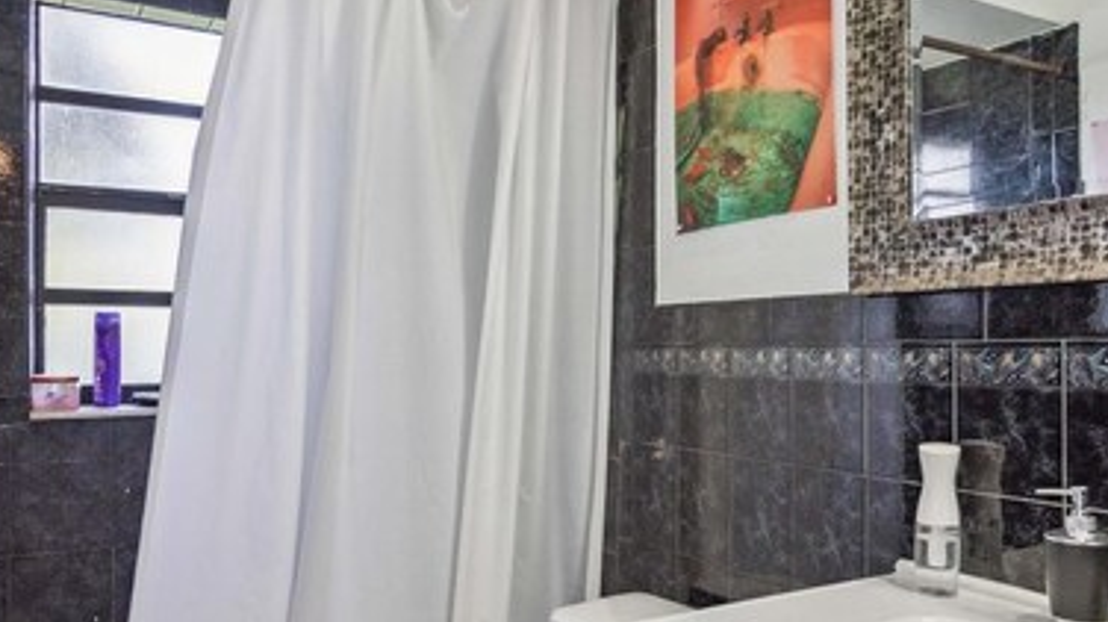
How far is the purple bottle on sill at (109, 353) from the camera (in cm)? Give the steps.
Opposite edges: (107, 311), (107, 407)
True span ≈ 23.2 cm
Span in the image = 407 - 311 = 96 px
Focal length ≈ 860 px
Depth = focal length × true span / span in the image = 860 × 23.2 / 96 = 207.8 cm
